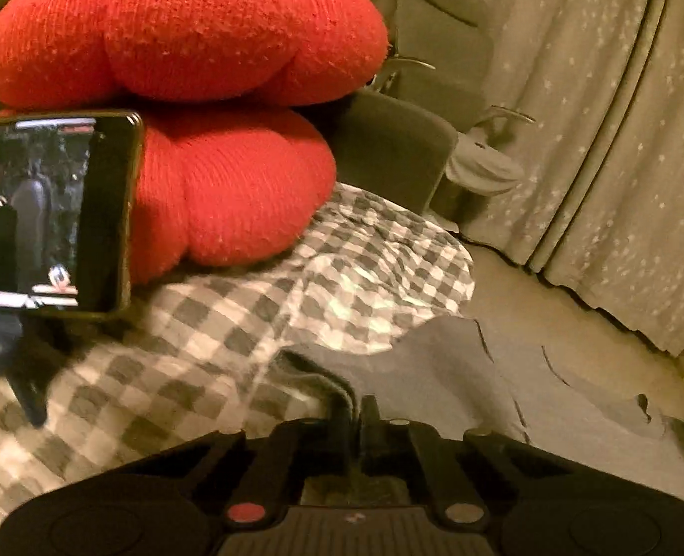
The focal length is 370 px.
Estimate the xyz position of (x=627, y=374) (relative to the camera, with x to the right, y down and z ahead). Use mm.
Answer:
(1275, 394, 1245)

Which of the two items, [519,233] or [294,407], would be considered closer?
[294,407]

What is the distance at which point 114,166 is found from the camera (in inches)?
4.38

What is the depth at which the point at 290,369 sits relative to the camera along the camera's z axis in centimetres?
17.5

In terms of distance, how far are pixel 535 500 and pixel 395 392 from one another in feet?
0.425

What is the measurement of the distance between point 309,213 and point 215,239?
0.088 meters

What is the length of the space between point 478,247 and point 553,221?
39.9cm

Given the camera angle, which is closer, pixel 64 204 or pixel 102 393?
pixel 64 204

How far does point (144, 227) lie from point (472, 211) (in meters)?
1.661

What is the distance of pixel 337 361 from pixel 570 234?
1.725 m

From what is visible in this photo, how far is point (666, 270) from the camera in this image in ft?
4.530

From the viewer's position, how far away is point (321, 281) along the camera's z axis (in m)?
0.267

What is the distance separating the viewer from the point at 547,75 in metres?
1.289

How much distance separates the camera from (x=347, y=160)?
433mm

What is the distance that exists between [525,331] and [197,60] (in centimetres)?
132.7

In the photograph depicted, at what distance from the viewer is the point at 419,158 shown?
42.1 centimetres

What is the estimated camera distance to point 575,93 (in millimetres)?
1277

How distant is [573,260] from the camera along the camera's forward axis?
155.6 centimetres

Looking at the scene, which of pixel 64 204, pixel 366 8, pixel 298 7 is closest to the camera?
pixel 64 204

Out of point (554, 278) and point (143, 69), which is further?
point (554, 278)

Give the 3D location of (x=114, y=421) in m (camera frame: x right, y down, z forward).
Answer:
(-0.104, 0.062, 0.135)

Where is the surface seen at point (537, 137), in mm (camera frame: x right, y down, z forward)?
(871, -660, 1428)

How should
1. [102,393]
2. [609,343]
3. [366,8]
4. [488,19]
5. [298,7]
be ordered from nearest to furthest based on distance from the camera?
1. [102,393]
2. [298,7]
3. [366,8]
4. [488,19]
5. [609,343]
